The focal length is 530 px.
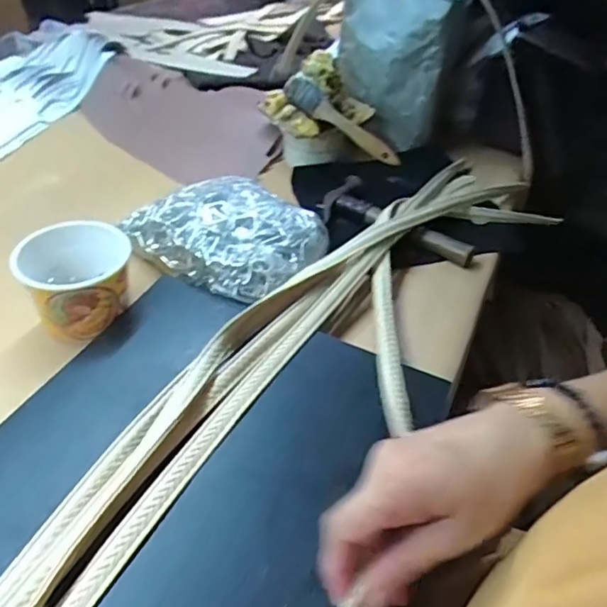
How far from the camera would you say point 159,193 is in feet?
2.479

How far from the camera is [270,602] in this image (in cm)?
32.4

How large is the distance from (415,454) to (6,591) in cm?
25.2

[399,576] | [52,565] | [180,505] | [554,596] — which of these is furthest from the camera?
[180,505]

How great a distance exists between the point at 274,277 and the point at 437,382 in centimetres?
18.1

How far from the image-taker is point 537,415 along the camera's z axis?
0.984ft

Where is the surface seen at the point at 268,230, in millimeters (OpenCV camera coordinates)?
(-36, -75, 545)

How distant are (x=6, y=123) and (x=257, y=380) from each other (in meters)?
0.570

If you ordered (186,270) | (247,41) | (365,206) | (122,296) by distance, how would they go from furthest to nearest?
(247,41), (365,206), (186,270), (122,296)

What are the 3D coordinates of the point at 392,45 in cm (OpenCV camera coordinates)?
(12.1, -35.0, 72.2)

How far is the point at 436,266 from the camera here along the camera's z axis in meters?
0.618

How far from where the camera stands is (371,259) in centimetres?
54.5

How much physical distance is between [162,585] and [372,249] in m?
0.357

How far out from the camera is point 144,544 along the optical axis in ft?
1.122

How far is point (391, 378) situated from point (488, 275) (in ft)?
0.831

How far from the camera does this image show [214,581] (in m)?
0.332

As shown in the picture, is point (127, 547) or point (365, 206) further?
point (365, 206)

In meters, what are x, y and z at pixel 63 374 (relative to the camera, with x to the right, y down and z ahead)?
(-0.212, 0.063, 0.470)

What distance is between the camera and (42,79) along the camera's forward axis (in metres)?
0.842

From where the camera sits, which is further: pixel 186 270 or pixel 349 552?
pixel 186 270

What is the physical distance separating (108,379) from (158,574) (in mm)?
179

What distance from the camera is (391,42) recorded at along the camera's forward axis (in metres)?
0.727

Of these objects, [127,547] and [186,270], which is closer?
[127,547]
